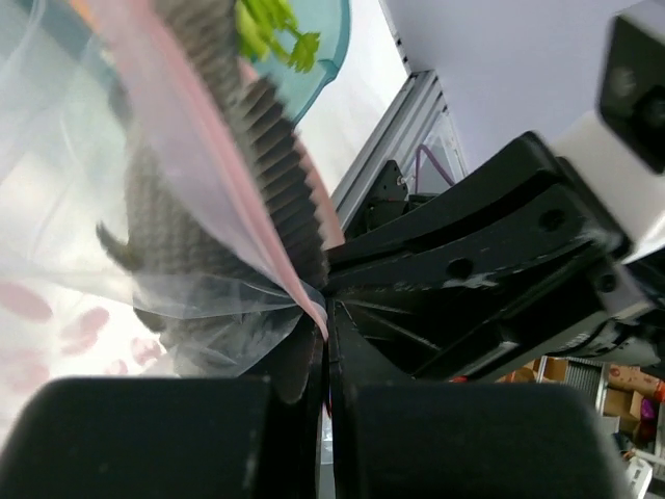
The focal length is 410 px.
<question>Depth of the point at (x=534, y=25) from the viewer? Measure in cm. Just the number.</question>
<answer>56.7</answer>
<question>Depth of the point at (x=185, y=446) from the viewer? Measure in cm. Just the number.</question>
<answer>3.5</answer>
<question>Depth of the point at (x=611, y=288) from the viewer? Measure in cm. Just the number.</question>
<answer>12.9</answer>
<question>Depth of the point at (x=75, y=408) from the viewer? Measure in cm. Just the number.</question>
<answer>3.2</answer>
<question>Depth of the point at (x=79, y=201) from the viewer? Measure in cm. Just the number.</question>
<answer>29.7</answer>
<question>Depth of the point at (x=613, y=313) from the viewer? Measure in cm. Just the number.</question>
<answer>12.5</answer>
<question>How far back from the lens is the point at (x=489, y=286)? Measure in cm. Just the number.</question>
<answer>14.8</answer>
